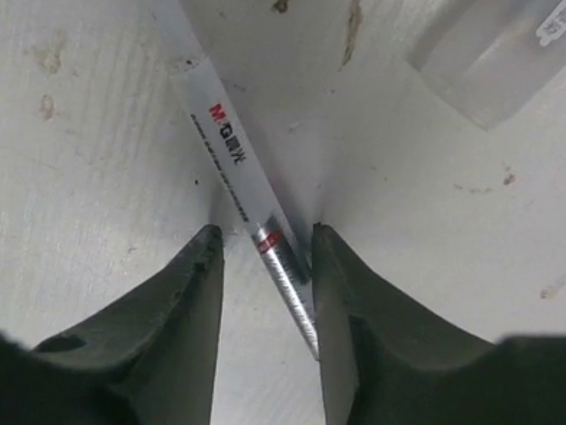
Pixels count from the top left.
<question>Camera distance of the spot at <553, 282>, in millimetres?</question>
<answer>163 mm</answer>
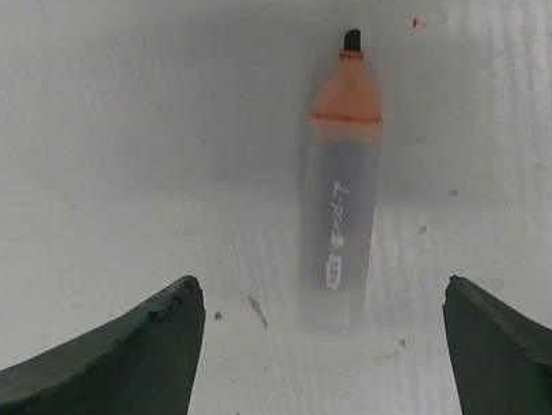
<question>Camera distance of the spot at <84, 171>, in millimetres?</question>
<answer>200 mm</answer>
